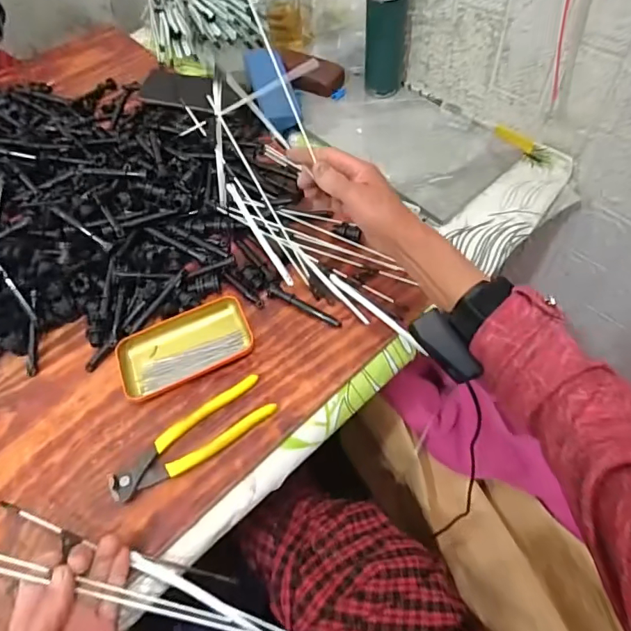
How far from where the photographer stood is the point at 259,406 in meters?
0.50

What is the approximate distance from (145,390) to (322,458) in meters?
0.63

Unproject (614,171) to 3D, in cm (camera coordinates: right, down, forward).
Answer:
(40.4, -19.9, 60.3)

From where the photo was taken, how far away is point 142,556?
0.44m

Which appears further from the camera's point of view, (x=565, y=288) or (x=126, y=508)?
(x=565, y=288)

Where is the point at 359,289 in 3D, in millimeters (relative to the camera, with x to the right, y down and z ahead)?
(52, -35, 550)

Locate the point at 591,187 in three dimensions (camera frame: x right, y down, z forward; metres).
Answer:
(0.395, -0.188, 0.641)

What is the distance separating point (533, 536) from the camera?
0.81 metres

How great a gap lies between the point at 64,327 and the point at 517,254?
75.3cm

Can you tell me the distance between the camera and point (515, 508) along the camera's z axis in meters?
0.83

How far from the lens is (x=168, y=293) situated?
21.54 inches

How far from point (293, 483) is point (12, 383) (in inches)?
14.67

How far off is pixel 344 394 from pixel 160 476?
0.20 metres

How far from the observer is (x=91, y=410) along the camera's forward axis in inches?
20.18

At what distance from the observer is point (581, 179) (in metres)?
0.64

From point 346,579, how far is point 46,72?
1.03m

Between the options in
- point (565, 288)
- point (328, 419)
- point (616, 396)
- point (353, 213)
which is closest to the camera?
point (616, 396)

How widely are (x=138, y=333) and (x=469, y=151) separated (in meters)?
0.53

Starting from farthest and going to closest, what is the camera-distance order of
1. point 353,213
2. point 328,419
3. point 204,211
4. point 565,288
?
point 565,288, point 204,211, point 328,419, point 353,213

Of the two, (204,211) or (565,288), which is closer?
(204,211)

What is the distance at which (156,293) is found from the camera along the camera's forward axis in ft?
1.81

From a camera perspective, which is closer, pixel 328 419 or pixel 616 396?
pixel 616 396

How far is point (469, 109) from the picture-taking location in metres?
0.70
